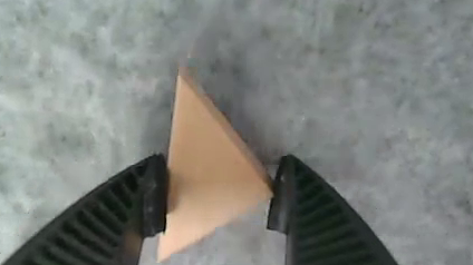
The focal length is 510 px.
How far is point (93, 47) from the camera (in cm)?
11.6
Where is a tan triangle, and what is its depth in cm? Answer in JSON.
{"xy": [206, 172], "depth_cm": 11.6}
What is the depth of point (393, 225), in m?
0.128
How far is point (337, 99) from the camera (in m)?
0.118
